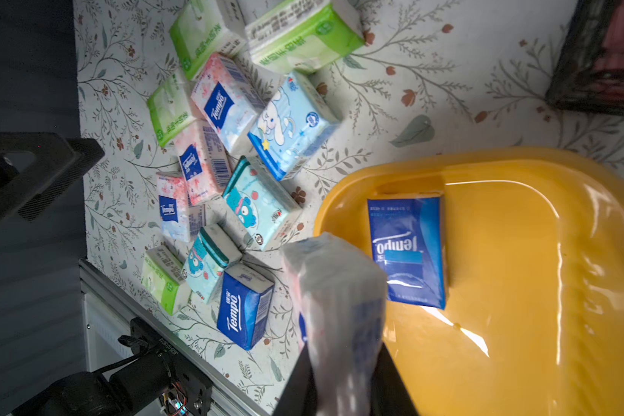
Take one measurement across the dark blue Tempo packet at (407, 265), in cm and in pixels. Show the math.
Actual size ≈ 7.1 cm
Edges: (404, 197), (410, 303)
Size in pixels = √((410 − 404)² + (303 − 197)²) = 106 px
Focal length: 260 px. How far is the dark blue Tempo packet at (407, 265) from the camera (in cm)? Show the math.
Depth = focal length × actual size / size in pixels = 260 × 7.1 / 106 = 17.4 cm
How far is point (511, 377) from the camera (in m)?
0.191
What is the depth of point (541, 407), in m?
0.184
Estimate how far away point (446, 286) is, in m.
0.181
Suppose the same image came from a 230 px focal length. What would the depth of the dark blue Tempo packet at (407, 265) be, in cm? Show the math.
Depth = focal length × actual size / size in pixels = 230 × 7.1 / 106 = 15.4 cm
